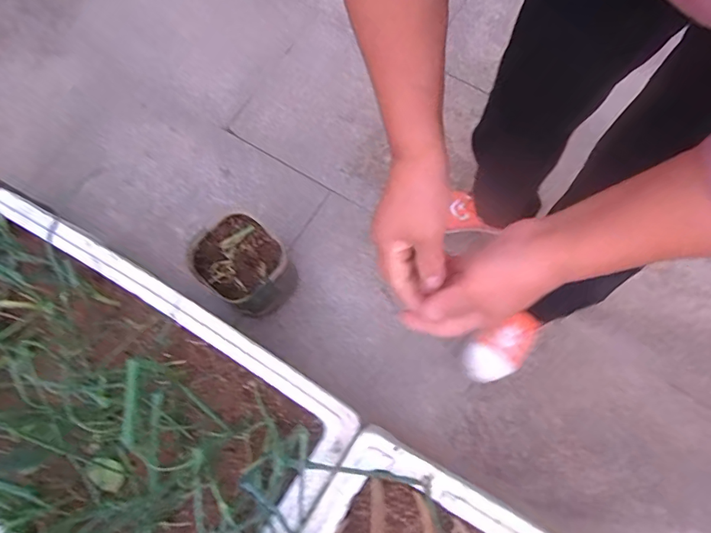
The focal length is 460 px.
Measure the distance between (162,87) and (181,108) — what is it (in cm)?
8.8

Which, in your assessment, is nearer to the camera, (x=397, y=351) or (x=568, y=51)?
(x=568, y=51)

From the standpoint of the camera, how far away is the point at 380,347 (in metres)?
0.939

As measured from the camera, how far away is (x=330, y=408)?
0.624m

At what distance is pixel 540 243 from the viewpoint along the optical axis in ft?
1.130

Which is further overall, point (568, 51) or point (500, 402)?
point (500, 402)

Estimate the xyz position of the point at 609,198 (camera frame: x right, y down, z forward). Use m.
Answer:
(0.185, -0.050, 0.334)

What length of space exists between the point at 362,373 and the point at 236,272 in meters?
0.320

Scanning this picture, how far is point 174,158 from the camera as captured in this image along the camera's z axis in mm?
1106

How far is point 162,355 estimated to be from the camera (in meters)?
0.664

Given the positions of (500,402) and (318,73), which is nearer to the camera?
(500,402)

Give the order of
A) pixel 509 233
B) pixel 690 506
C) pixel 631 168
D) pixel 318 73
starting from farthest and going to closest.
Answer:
pixel 318 73, pixel 690 506, pixel 631 168, pixel 509 233

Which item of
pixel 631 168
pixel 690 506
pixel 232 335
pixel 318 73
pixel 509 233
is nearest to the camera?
pixel 509 233

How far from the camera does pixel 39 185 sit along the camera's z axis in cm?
110.2

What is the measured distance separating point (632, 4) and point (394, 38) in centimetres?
34.2

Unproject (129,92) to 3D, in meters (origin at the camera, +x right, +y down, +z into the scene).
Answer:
(-0.576, -0.443, 1.167)

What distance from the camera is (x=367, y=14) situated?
1.155 ft

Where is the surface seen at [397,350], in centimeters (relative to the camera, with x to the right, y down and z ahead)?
(8.5, 17.1, 93.7)

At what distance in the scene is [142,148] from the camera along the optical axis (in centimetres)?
112.9

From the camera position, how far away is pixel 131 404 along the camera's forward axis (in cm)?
50.9

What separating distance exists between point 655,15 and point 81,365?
0.847 metres

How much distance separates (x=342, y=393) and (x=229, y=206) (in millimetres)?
492

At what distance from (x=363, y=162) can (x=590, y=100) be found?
0.553m
